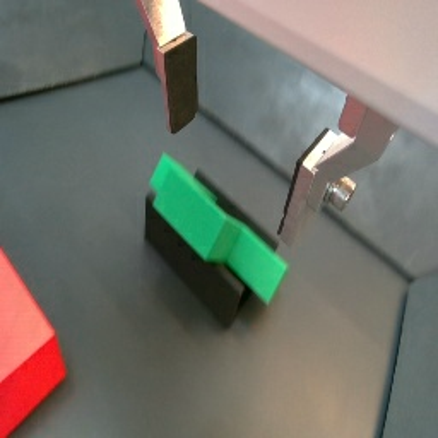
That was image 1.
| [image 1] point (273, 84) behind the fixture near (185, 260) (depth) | 0.187 meters |
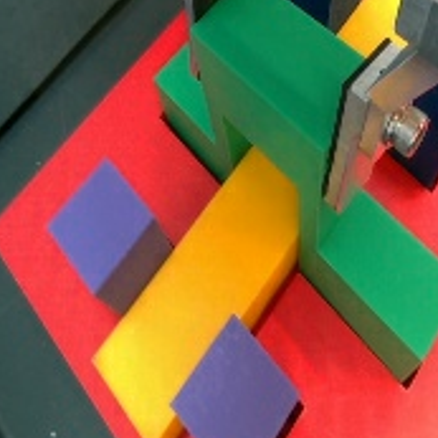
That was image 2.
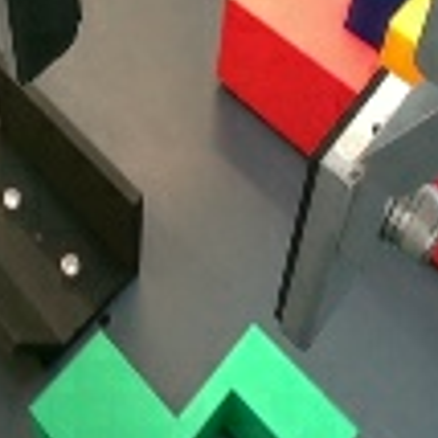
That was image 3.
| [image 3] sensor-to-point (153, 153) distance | 0.399 meters |
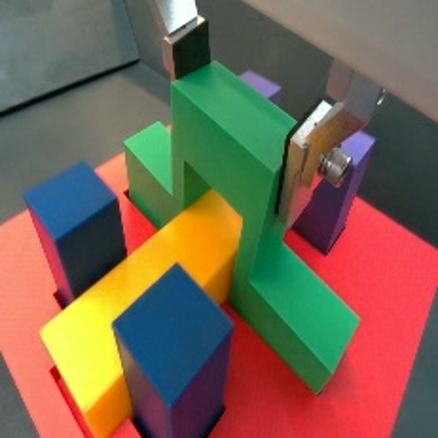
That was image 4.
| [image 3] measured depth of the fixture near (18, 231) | 0.350 meters |
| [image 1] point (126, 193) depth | 0.333 meters |
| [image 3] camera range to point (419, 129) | 0.108 meters |
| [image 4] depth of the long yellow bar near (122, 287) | 0.139 meters |
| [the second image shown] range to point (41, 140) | 0.301 meters |
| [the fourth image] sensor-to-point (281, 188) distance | 0.114 meters |
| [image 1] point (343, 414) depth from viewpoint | 0.240 meters |
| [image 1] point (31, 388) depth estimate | 0.177 meters |
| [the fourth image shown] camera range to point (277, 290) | 0.143 meters |
